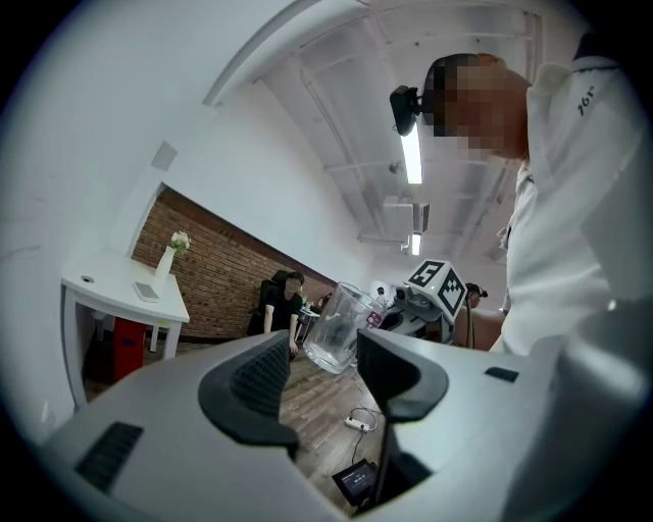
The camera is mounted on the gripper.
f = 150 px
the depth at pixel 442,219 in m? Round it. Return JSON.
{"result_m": 3.0}
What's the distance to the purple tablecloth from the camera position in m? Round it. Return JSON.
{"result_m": null}
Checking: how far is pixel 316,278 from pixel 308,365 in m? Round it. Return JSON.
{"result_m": 1.5}
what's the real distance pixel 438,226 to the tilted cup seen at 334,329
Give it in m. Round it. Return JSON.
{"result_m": 4.2}
